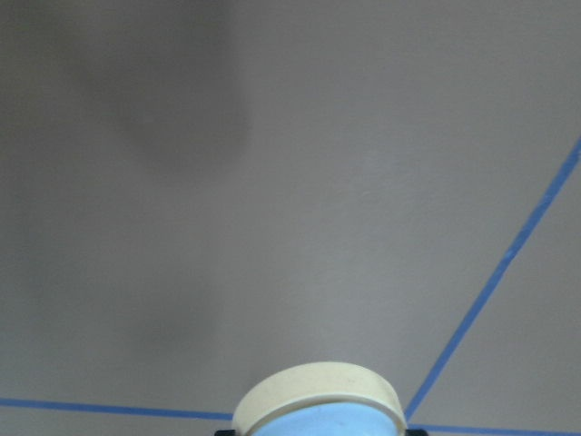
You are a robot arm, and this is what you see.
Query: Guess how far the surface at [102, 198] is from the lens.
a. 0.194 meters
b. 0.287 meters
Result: b
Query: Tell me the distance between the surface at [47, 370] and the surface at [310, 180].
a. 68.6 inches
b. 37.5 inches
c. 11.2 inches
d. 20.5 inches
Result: c
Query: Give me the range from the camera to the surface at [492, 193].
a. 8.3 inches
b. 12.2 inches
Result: b
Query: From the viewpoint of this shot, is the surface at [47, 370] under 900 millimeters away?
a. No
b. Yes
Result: b
